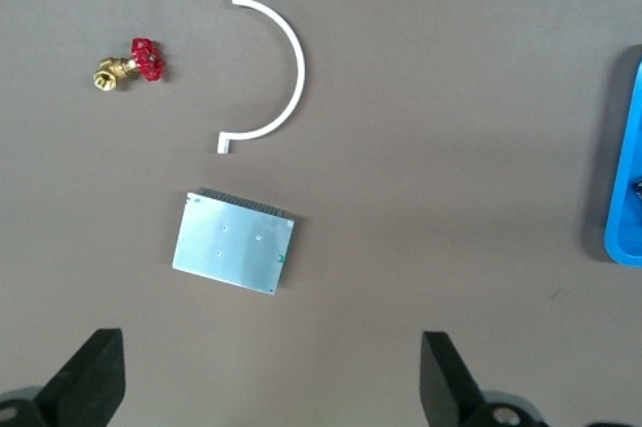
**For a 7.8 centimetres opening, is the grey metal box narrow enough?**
No

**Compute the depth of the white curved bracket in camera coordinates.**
Around 57.1 centimetres.

